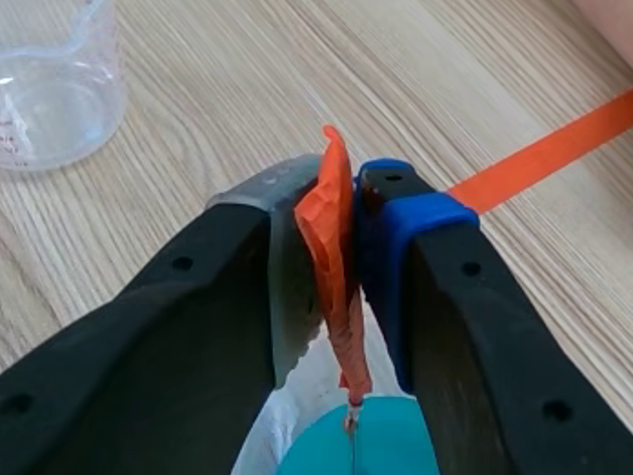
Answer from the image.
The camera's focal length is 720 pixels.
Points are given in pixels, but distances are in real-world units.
The spot at [528, 151] lies at a distance from the spot at [46, 53] of about 22.5 centimeters.
In terms of distance to the camera, between the spot at [477, 190] and the spot at [46, 53] the larger belongs to the spot at [477, 190].
Measured in 3D, the distance from the spot at [477, 190] to the spot at [417, 159] is 3.4 centimeters.
The depth of the spot at [417, 159] is 35.2 centimeters.
The direct distance between the spot at [188, 262] and the spot at [590, 321] works out to 25.5 centimeters.
